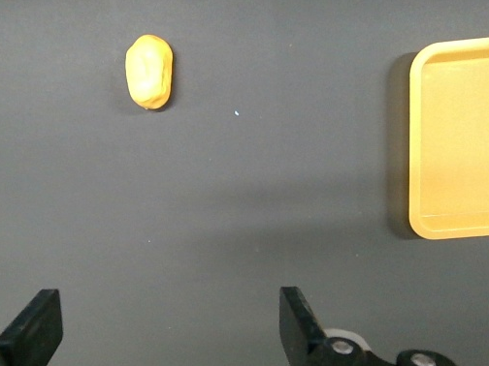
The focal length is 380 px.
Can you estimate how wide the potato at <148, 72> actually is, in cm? The breadth of the potato at <148, 72> is about 5.9 centimeters.
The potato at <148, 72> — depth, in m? The range from the camera to the potato at <148, 72> is 0.466 meters.
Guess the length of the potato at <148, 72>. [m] From one end to the other, the potato at <148, 72> is roughly 0.093 meters.
